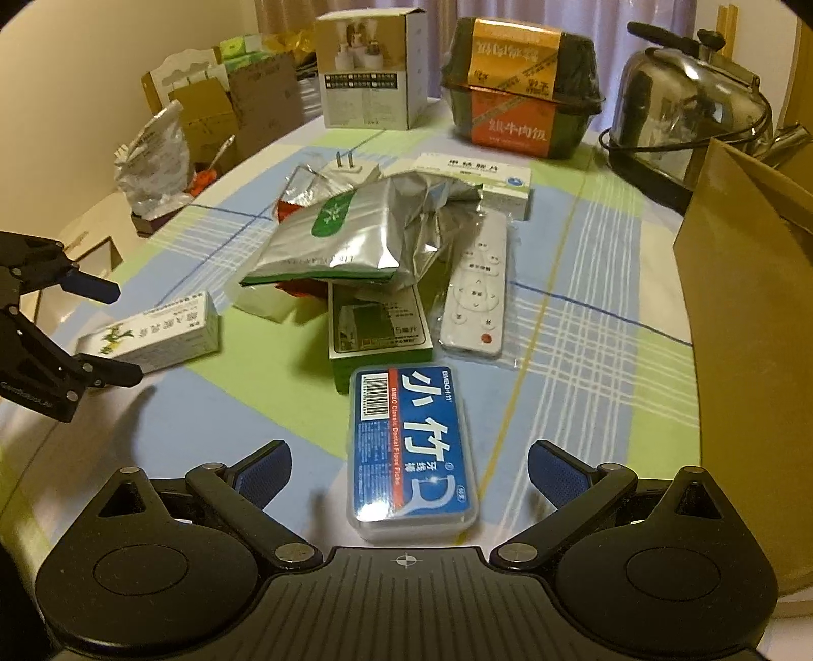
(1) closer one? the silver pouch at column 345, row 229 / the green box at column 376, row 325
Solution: the silver pouch
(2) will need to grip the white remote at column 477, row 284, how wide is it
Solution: roughly 3.9 cm
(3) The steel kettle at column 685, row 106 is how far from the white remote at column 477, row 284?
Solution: roughly 35.5 cm
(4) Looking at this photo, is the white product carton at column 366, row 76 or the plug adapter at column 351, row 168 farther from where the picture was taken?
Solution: the white product carton
